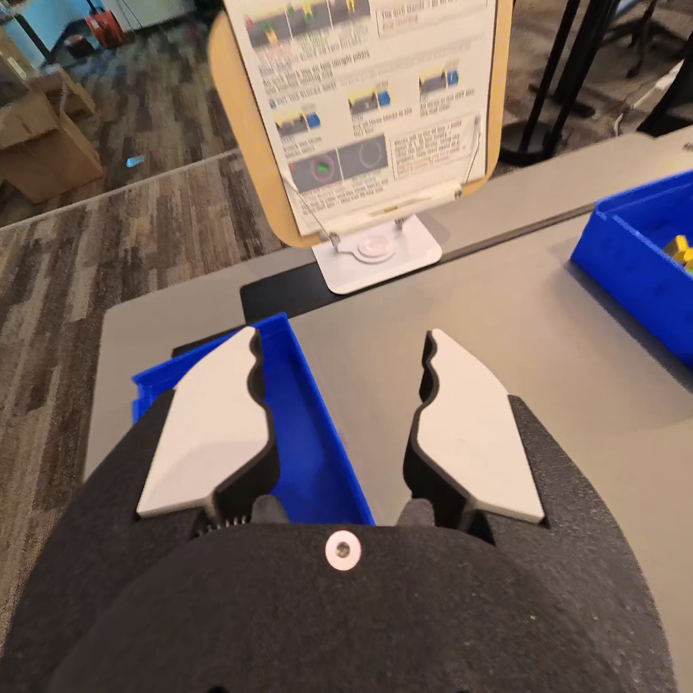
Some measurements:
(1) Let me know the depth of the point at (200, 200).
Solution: 2.063 meters
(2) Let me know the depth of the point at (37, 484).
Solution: 1.189 meters
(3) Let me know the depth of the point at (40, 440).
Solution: 1.287 meters
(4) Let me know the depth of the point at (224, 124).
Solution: 2.643 meters
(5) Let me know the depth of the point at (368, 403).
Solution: 0.423 meters
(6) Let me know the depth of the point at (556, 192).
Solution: 0.590 meters
